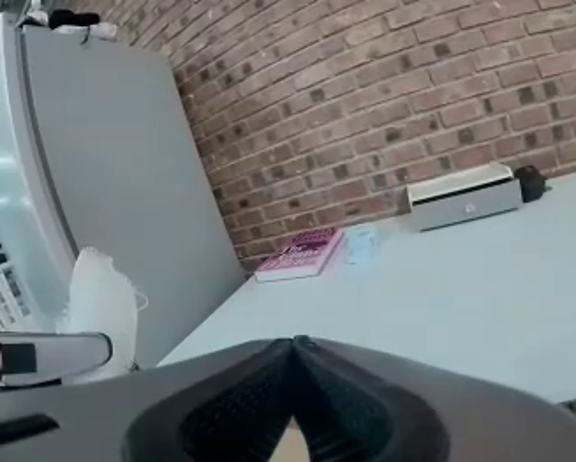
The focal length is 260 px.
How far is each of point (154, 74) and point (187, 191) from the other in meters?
0.397

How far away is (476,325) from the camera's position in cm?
26.7

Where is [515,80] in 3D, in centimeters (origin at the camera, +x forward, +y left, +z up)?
(49.7, -58.7, 37.6)

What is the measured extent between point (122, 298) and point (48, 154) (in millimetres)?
470

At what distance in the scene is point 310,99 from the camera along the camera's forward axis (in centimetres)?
72.1

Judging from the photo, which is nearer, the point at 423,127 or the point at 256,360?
the point at 256,360

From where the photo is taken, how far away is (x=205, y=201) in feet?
2.801

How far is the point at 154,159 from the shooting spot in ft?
2.258

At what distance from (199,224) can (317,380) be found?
2.562 ft

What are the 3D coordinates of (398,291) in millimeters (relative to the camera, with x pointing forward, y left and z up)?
(396, -172, -96)

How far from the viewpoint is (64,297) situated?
0.444 m

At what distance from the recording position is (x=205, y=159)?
36.74 inches

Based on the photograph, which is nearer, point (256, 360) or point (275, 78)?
point (256, 360)

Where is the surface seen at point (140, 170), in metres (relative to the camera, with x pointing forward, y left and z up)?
(0.640, 0.391, 0.156)

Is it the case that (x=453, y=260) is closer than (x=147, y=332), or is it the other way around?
(x=453, y=260)

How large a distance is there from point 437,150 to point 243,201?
639mm

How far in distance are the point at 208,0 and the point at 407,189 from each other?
0.914 meters

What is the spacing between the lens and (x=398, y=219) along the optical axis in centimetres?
69.8

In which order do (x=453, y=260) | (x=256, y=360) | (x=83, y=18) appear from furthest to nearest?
(x=83, y=18), (x=453, y=260), (x=256, y=360)

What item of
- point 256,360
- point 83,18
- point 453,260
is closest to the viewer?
point 256,360

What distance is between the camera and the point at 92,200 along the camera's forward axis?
510 mm

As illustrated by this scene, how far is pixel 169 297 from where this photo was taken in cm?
65.8

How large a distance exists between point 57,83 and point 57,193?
25.9cm
